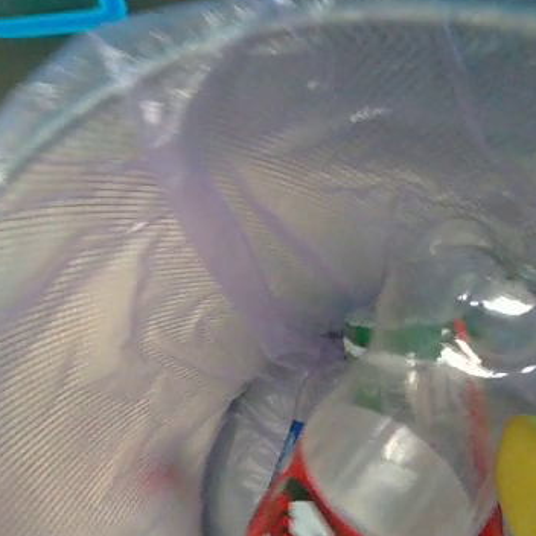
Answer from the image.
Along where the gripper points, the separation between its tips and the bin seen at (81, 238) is 117 mm.
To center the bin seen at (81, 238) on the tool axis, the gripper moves 39 mm to the left and 23 mm down.
